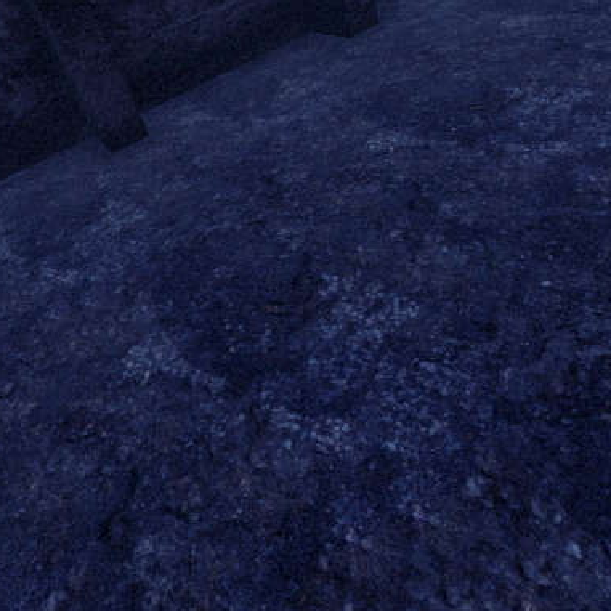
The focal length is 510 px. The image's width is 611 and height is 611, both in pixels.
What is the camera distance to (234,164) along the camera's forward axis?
5.88 meters

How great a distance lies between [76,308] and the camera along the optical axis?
178 inches

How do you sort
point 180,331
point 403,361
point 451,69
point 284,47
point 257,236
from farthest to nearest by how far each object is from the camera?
1. point 284,47
2. point 451,69
3. point 257,236
4. point 180,331
5. point 403,361

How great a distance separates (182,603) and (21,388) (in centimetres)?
226

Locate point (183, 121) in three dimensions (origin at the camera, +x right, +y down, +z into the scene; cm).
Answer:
(-183, -276, 734)

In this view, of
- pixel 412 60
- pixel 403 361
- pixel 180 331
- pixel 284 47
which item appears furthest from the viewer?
pixel 284 47

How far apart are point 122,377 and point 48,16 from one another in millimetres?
4889

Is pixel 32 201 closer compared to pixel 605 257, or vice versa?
pixel 605 257

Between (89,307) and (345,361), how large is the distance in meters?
2.49

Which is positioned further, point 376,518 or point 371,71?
point 371,71

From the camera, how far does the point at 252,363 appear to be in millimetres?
3578

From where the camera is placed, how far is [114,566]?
9.05 feet

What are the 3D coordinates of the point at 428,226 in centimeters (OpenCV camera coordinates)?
(98, -65, 421)

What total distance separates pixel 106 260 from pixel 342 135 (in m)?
2.93

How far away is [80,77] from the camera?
634 cm

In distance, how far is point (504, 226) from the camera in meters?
4.01

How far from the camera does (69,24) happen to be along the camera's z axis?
19.6 feet

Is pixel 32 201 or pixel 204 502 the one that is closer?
pixel 204 502

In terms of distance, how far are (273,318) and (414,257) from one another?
1.18 metres

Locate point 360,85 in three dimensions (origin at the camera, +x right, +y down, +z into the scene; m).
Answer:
(0.70, -2.93, 6.68)

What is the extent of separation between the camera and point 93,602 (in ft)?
8.70

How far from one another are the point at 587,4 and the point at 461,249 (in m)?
5.24

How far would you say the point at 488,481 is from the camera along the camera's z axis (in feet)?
8.78
